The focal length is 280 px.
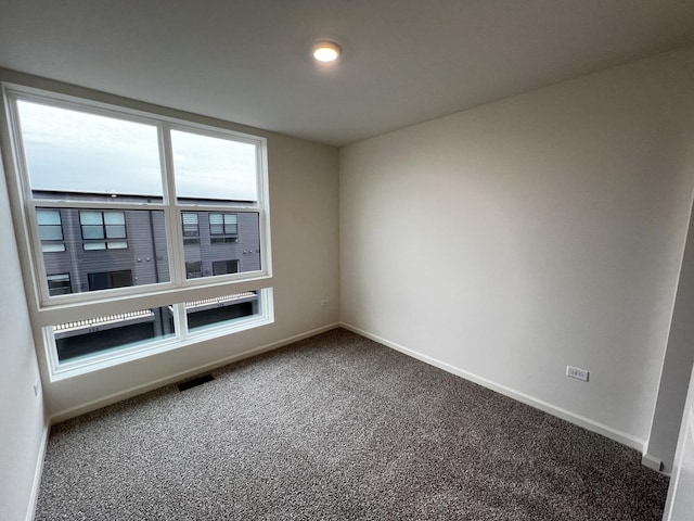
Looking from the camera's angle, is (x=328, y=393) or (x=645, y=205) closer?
(x=645, y=205)

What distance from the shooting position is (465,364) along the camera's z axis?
2.84 meters

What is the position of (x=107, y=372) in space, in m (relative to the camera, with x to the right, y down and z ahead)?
(-2.06, 0.97, 2.42)

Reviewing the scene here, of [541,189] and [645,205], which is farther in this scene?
[541,189]

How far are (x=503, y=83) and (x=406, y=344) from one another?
2.71 metres

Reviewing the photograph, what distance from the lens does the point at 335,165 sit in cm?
390

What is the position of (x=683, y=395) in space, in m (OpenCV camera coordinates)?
(2.02, 0.81, 1.69)

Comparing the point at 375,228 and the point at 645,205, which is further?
the point at 375,228

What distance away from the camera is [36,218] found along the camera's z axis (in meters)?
2.12

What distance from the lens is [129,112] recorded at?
2422 mm

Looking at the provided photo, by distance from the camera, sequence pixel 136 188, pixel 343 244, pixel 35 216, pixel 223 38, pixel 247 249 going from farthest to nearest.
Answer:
pixel 343 244 > pixel 247 249 > pixel 136 188 > pixel 35 216 > pixel 223 38

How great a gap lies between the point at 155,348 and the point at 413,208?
299 cm

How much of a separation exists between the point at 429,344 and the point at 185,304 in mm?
2656

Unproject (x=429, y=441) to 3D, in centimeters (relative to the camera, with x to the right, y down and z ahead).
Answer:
(60, 130, 203)

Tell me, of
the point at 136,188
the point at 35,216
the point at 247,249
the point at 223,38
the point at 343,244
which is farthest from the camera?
the point at 343,244

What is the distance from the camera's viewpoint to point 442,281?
295 cm

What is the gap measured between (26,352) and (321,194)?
3.01 m

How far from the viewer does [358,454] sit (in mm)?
1912

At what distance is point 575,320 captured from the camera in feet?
7.06

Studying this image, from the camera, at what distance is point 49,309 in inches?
84.5

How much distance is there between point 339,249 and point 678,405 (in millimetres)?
3364

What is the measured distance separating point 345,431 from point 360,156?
3024 millimetres

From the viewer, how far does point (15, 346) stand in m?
1.62
